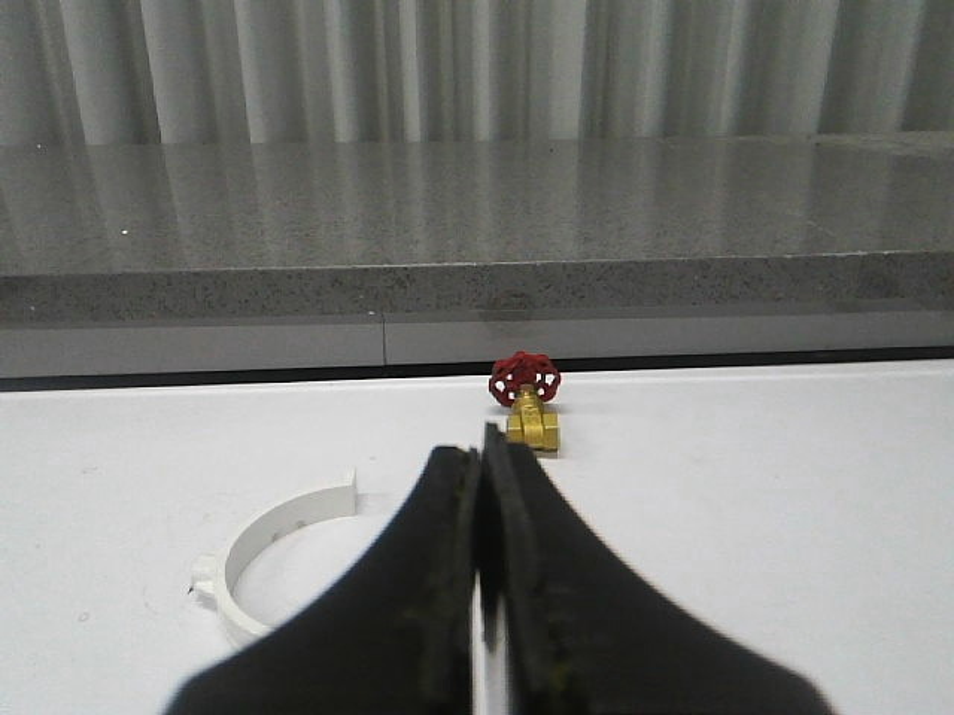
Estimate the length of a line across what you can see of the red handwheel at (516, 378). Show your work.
True size ≈ 4.9 cm
Edge pixels: (490, 382), (558, 373)
Size in pixels = √((558 - 490)² + (382 - 373)²) = 69 px
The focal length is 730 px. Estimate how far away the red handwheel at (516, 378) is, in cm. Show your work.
Depth = focal length × true size / size in pixels = 730 × 4.9 / 69 = 51.8 cm
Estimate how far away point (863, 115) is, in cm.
107.3
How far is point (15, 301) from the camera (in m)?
0.555
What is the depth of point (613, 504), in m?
0.433
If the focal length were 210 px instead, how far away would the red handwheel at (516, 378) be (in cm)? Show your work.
Depth = focal length × true size / size in pixels = 210 × 4.9 / 69 = 14.9 cm
